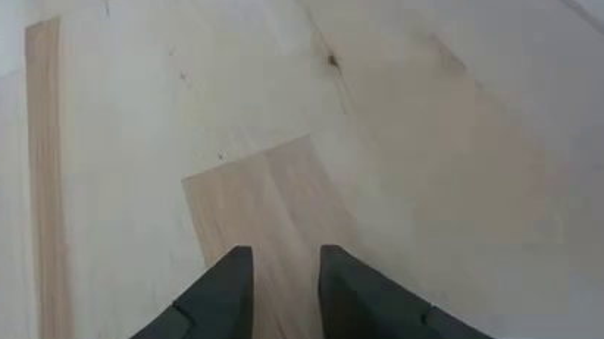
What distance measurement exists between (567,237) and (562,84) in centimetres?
4.8

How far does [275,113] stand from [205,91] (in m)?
0.025

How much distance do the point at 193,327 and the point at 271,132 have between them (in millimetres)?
80

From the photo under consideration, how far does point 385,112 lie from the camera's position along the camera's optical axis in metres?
0.140

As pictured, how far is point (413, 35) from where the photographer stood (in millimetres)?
156

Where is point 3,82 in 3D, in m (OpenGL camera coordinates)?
(-0.108, 0.032, -0.159)

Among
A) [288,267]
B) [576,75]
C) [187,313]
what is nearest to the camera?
[187,313]

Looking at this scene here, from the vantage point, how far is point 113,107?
0.486 feet

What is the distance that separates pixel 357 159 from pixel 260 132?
0.029 m

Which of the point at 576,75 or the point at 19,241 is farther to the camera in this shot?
the point at 576,75

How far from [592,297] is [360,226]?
5.0 cm

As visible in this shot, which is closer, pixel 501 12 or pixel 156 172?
pixel 156 172

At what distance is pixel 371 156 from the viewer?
0.131 metres

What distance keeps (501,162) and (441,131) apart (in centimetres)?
1.7

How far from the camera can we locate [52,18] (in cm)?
17.9

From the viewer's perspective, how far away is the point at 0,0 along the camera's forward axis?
19.0cm

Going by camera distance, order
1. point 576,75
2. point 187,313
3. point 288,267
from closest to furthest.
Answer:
1. point 187,313
2. point 288,267
3. point 576,75

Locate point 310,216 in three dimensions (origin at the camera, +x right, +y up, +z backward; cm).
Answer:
(0.2, -1.2, -12.2)

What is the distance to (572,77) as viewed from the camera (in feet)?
0.466

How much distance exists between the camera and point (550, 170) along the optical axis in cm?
12.6

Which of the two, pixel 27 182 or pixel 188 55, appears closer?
pixel 27 182

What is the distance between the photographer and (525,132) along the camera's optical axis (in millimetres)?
133

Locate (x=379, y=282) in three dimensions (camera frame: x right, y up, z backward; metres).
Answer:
(0.014, -0.020, -0.087)
